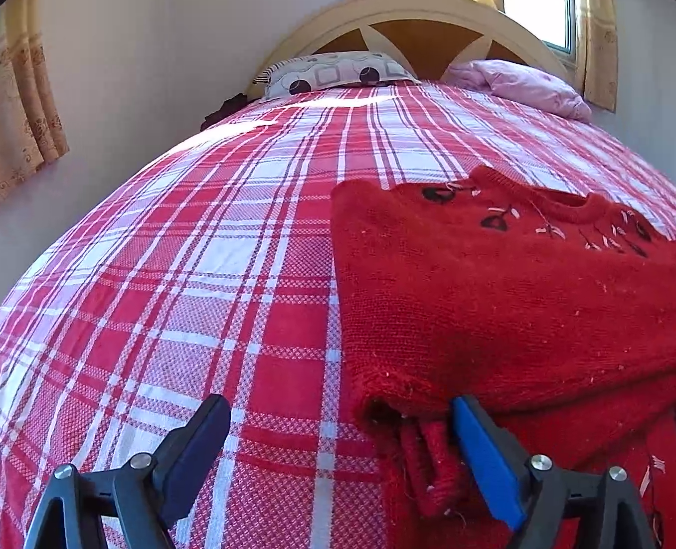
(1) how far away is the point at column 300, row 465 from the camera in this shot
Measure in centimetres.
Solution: Approx. 10.2 centimetres
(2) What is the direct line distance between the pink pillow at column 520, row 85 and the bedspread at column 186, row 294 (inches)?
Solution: Approx. 51.2 inches
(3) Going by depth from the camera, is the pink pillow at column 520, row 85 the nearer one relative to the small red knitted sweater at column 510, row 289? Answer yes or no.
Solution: No
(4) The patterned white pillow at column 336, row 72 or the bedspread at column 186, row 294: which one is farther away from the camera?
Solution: The patterned white pillow
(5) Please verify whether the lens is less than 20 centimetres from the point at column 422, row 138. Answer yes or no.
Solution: No
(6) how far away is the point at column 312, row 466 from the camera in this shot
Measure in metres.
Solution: Approx. 0.101 metres
